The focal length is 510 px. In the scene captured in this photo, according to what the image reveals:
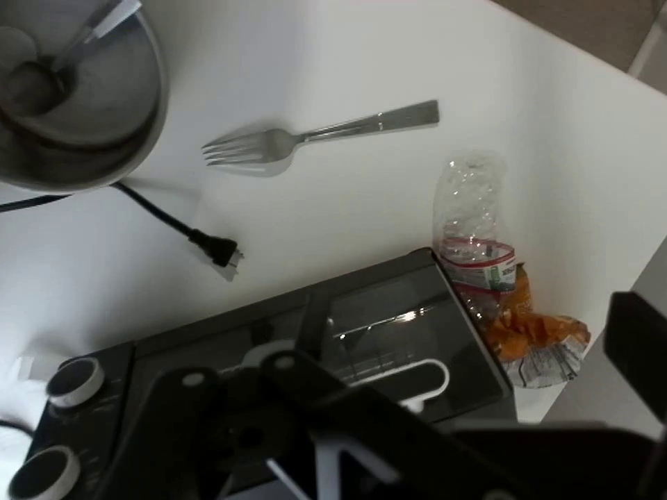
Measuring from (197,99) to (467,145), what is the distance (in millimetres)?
241

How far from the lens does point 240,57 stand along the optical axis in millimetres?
418

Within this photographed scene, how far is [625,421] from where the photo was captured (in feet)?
3.314

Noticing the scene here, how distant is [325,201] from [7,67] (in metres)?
0.260

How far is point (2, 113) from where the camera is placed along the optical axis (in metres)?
0.399

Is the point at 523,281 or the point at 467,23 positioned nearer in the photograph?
the point at 467,23

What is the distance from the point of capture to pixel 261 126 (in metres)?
0.444

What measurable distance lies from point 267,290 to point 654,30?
1226mm

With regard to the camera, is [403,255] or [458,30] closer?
[458,30]

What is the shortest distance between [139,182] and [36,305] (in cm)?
15.7

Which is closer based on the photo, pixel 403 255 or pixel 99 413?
pixel 99 413

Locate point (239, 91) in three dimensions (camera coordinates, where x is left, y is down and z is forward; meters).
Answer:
(0.077, -0.131, 0.430)

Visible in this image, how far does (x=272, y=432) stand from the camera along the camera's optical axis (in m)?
0.116

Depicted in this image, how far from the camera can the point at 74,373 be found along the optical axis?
45.0 centimetres

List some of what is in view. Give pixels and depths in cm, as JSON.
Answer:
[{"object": "plug", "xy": [214, 248], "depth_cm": 47.4}, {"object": "fork", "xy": [278, 145], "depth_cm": 44.6}]

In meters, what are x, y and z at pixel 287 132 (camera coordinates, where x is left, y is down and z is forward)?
(0.039, -0.102, 0.447)

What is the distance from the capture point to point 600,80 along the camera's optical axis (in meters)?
0.454

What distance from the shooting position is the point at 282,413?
0.109 m
